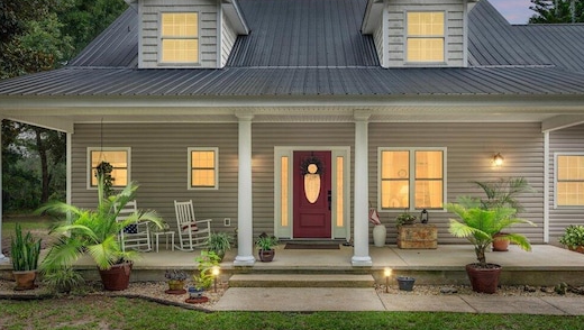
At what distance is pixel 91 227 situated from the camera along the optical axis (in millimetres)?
6870

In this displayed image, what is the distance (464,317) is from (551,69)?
579 centimetres

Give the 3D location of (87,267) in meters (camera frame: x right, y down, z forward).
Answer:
(-3.26, 1.64, 7.34)

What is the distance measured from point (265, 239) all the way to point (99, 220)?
2.63 m

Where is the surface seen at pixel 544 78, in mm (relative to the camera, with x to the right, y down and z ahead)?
(4436, -1532, 7747)

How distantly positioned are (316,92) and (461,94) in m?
2.14

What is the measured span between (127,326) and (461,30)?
7894 millimetres

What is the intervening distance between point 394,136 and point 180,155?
15.3 feet

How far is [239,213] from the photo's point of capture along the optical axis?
24.4 ft

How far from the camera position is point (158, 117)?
9.12 meters

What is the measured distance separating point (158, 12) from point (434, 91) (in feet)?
19.0

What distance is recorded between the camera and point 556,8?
74.4ft

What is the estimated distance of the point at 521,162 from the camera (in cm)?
960

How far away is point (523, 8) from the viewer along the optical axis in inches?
1067

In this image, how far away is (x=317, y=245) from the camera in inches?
370

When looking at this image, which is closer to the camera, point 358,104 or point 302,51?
point 358,104

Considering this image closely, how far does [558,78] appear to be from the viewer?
7676mm

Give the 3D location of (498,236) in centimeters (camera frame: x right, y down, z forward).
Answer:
(352, 122, 759)

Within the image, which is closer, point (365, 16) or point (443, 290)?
point (443, 290)

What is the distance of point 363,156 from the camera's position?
7187 millimetres

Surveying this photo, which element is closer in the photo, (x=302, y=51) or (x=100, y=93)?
(x=100, y=93)
